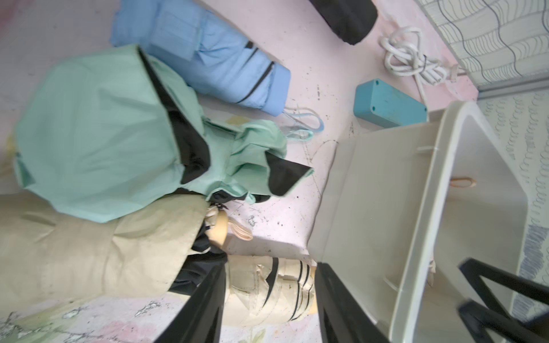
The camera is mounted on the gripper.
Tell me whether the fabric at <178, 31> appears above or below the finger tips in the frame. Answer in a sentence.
In the frame, the fabric at <178, 31> is above the finger tips.
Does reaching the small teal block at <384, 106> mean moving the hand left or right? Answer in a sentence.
With respect to the fingers, the small teal block at <384, 106> is located on the right.
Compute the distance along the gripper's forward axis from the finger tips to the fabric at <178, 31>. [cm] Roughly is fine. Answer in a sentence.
The fingertips would come level with the fabric at <178, 31> after a forward move of 11 cm.
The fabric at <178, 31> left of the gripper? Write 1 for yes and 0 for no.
1
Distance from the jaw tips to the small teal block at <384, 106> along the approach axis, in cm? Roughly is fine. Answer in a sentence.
The remaining forward travel before the fingers are even with the small teal block at <384, 106> is 24 cm.
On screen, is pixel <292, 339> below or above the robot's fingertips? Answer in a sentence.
Pixel <292, 339> appears below the robot's fingertips in the shot.
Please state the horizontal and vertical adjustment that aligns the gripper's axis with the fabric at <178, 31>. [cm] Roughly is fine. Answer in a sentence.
The alignment correction needed for the fabric at <178, 31> in the gripper frame is 7 cm left and 11 cm up.
